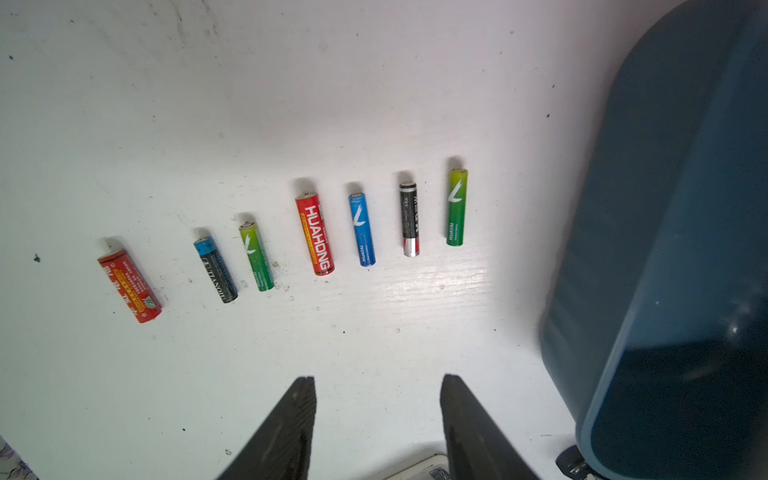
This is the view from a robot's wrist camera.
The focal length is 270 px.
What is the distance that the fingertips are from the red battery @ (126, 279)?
18.4 cm
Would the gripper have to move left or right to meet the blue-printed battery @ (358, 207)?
left
